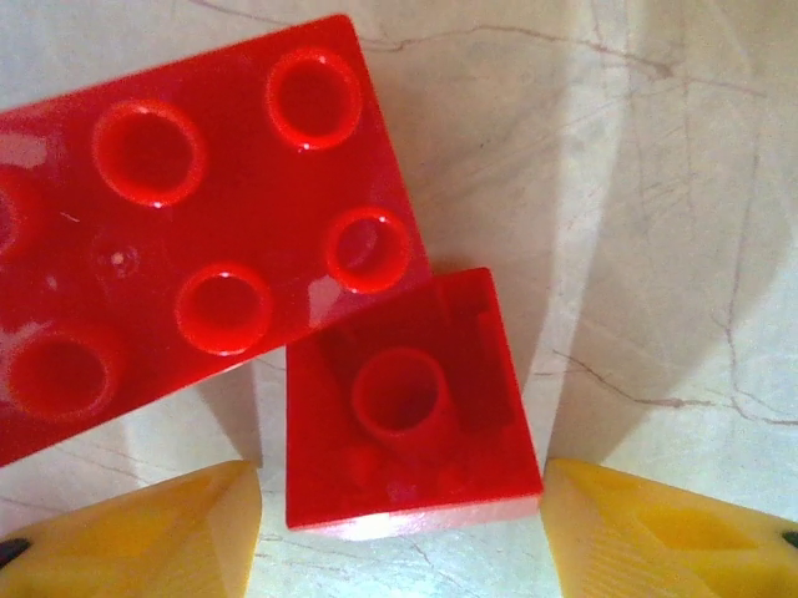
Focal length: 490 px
Someone behind the camera is looking at the larger red brick @ (188, 238). Which way should they turn their head to see the small upturned red brick @ (405, 399), right or left? Format: JSON -> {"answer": "right"}
If a hook dragged the larger red brick @ (188, 238) horizontally until it lined up with the picture's centre, would it move left or right? Format: JSON -> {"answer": "right"}
